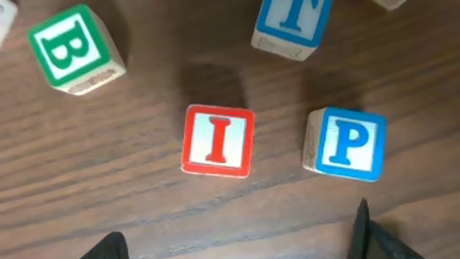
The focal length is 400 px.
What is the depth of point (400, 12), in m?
0.214
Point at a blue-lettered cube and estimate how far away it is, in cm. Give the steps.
Position in the image: (296, 1)
Endpoints: (262, 7), (324, 27)
Apparent span = sqrt((324 - 262)**2 + (27 - 7)**2) = 65 px
Real span ~ 3.0 cm
Depth = focal length * real span / apparent span = 400 * 3.0 / 65 = 18.5 cm
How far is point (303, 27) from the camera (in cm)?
18.1
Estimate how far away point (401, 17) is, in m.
0.214
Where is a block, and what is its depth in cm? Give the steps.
Position in the image: (220, 126)
Endpoints: (214, 176), (221, 107)
Apparent span = sqrt((221 - 214)**2 + (176 - 107)**2) = 69 px
Real span ~ 3.0 cm
Depth = focal length * real span / apparent span = 400 * 3.0 / 69 = 17.4 cm
